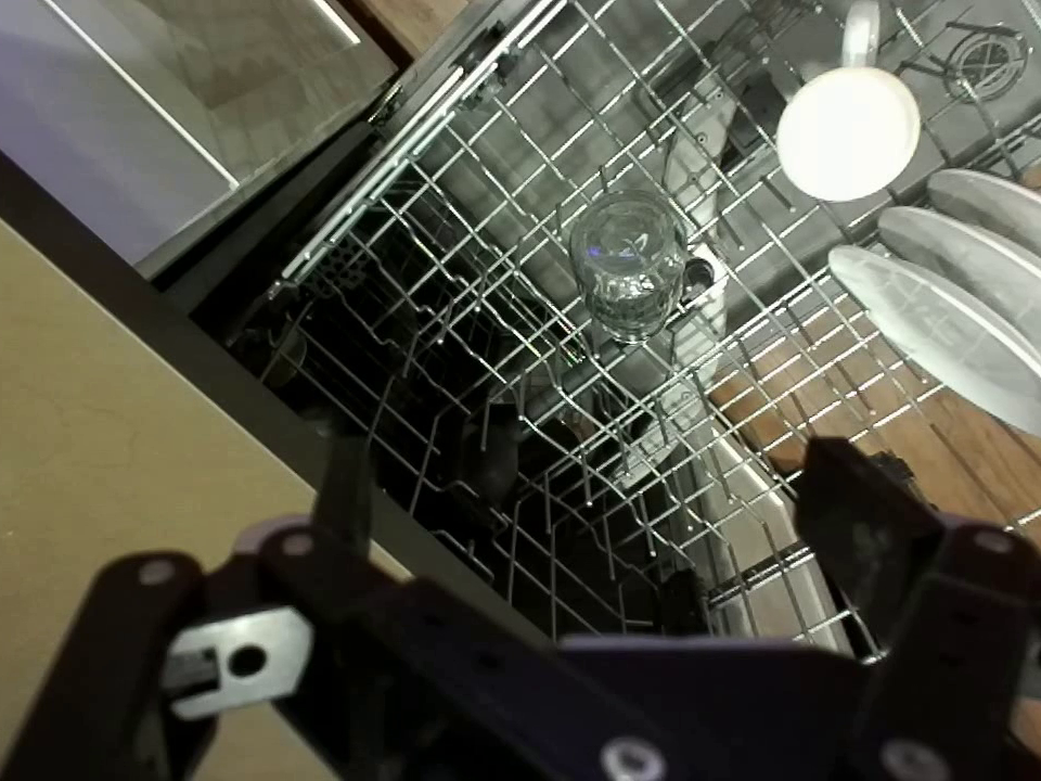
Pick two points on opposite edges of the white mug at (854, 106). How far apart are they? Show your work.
True size ≈ 7.6 cm
Edges: (813, 78), (917, 148)
Apparent size = √((917 − 813)² + (148 − 78)²) = 125 px
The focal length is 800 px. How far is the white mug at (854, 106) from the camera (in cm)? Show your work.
Distance from the camera = focal length × true size / apparent size = 800 × 7.6 / 125 = 48.6 cm
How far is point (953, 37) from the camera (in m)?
0.55
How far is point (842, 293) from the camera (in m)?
0.66
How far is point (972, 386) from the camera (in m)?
0.61
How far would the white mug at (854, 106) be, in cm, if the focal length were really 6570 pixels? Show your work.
Distance from the camera = focal length × true size / apparent size = 6570 × 7.6 / 125 = 399.5 cm
